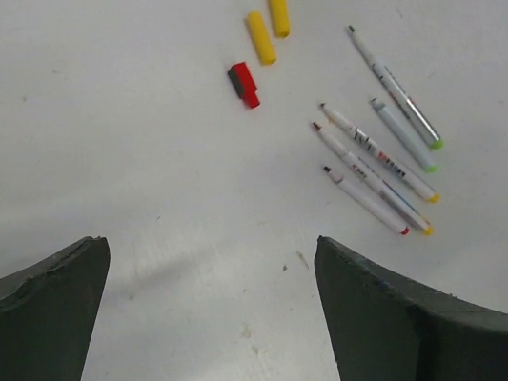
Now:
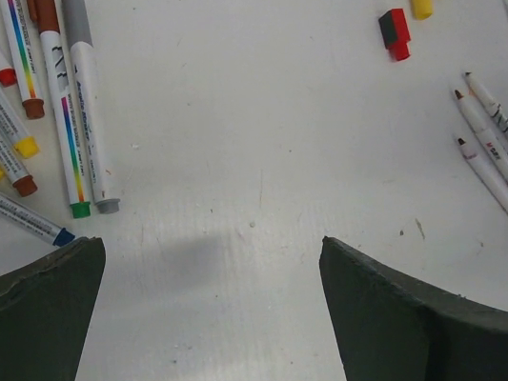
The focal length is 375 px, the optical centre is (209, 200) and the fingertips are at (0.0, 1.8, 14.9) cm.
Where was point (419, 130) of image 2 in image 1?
[285, 167]
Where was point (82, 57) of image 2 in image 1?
out of view
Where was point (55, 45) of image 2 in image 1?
out of view
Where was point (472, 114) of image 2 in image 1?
[333, 142]
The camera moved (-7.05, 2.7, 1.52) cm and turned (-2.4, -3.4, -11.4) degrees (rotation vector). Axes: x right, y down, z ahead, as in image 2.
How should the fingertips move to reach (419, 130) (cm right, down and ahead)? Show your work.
In image 1: (285, 167)
Lens distortion: small
Without the rotation = (285, 167) rotated by (2.4, 3.4, 11.4) degrees = (315, 169)
Disparity in x = 315 - 419 = -104 px
Pixels from centre = 315 - 209 = 106 px
Depth = (focal length × move right - pixels from centre × move ahead) / disparity = (375 × (-7.05) - 106 × 1.52) / (-104) = (-2643.75 - 161.12) / (-104) = -2804.87 / (-104) = 27.0 cm
Right of the camera ≈ 15.4 cm
Down from the camera ≈ -5.2 cm
From the fingertips = (right, down, depth) - fingertips = (15.4, -5.2, 27.0) - (0.0, 1.8, 14.9) = (15.4, -7.0, 12.1) cm
Between the fingers? no
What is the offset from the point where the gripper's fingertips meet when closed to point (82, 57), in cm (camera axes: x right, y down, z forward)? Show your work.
In image 1: out of view, so can't triangulate
Depth ≈ 19.7 cm
Right of the camera = (x - centre x) × depth / focal length = (82 - 209) × 19.7 / 375 = -6.7 cm
Down from the camera = (y - centre y) × depth / focal length = (57 - 200) × 19.7 / 375 = -7.5 cm
From the fingertips = (right, down, depth) - fingertips = (-6.7, -7.5, 19.7) - (0.0, 1.8, 14.9) = (-6.7, -9.3, 4.8) cm
Between the fingers? no
